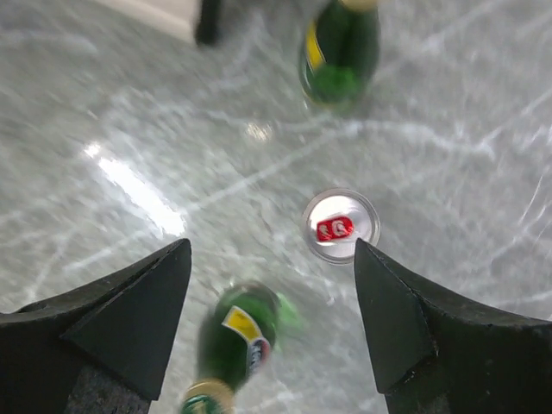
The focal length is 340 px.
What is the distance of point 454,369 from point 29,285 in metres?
0.451

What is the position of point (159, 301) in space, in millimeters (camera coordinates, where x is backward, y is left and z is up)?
(-113, 41, -32)

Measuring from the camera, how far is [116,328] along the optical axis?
0.084 metres

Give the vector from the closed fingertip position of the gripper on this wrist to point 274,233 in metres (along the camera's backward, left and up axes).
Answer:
(-0.215, 0.003, -0.012)

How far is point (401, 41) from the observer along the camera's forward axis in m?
0.353

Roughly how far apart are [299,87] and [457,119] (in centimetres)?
16.9

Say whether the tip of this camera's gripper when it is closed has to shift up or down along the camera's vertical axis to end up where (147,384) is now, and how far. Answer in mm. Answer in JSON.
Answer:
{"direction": "down", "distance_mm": 37}

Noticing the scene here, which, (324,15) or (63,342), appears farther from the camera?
(324,15)

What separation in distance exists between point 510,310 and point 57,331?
417mm

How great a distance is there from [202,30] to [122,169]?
0.168 m

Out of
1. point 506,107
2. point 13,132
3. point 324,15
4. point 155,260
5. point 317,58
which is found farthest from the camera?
point 13,132

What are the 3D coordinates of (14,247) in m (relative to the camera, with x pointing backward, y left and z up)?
(-0.378, 0.302, -0.047)

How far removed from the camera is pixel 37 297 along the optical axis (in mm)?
378

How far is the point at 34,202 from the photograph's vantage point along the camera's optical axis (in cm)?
37.5

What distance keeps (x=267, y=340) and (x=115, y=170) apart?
247 mm

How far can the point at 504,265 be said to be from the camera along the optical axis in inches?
13.97

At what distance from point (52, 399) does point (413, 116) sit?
0.366 metres

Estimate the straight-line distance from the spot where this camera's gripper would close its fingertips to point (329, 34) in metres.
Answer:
0.158

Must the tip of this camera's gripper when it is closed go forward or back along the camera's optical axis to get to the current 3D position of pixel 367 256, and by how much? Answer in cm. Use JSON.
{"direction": "back", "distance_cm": 2.6}

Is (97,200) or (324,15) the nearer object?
(324,15)

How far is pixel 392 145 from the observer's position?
0.356m

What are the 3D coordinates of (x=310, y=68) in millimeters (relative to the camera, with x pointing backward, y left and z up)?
(-266, -22, 107)

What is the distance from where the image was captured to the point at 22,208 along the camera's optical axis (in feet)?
1.233

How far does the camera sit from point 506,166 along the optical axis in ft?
1.154

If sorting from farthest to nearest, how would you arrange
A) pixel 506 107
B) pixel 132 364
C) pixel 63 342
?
1. pixel 506 107
2. pixel 132 364
3. pixel 63 342

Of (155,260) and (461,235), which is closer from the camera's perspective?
(155,260)

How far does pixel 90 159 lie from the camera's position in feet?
1.216
